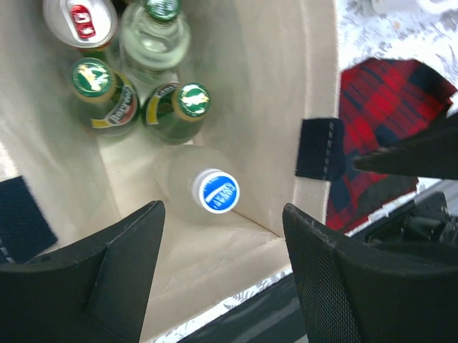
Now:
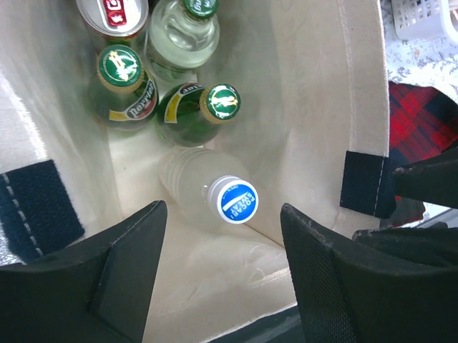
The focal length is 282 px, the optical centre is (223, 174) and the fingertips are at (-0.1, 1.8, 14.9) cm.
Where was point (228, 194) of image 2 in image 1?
[209, 187]
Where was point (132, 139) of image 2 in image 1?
[122, 143]
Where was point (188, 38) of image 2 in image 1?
[160, 41]
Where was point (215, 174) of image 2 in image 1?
[198, 168]
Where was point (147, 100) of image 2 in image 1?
[126, 105]
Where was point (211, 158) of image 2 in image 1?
[194, 154]
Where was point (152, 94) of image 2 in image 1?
[131, 99]
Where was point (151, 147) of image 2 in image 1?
[142, 149]
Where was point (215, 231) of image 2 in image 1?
[205, 222]
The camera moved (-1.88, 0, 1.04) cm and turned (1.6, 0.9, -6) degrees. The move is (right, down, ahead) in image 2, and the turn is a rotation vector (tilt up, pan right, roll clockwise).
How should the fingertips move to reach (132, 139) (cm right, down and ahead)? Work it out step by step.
In image 1: (122, 143)
Lens distortion: small, but the parallax is too slight for a reliable depth
Depth ≈ 35.3 cm
Right of the camera = (x - centre x) × depth / focal length = (132 - 223) × 35.3 / 282 = -11.4 cm
Down from the camera = (y - centre y) × depth / focal length = (139 - 174) × 35.3 / 282 = -4.4 cm
From the fingertips = (right, down, depth) - fingertips = (-11.4, -4.4, 35.3) - (-0.1, 1.8, 14.9) = (-11.3, -6.2, 20.4) cm
Would the fingertips close on that exact spot? no
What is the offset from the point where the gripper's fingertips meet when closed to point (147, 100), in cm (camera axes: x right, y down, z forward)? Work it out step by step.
In image 1: (126, 105)
Lens distortion: small
With the camera's turn undone = (126, 105) rotated by (-1.6, -0.9, 6) degrees = (129, 103)
Disparity in x = 129 - 147 = -18 px
Pixels from centre = 129 - 223 = -94 px
Depth = (focal length × move right - pixels from centre × move ahead) / disparity = (282 × (-1.88) - (-94) × 1.04) / (-18) = (-530.16 - (-97.76)) / (-18) = -432.4 / (-18) = 24.0 cm
Right of the camera = (x - centre x) × depth / focal length = (147 - 223) × 24.0 / 282 = -6.5 cm
Down from the camera = (y - centre y) × depth / focal length = (100 - 174) × 24.0 / 282 = -6.3 cm
From the fingertips = (right, down, depth) - fingertips = (-6.5, -6.3, 24.0) - (-0.1, 1.8, 14.9) = (-6.4, -8.1, 9.1) cm
Would the fingertips close on that exact spot? no
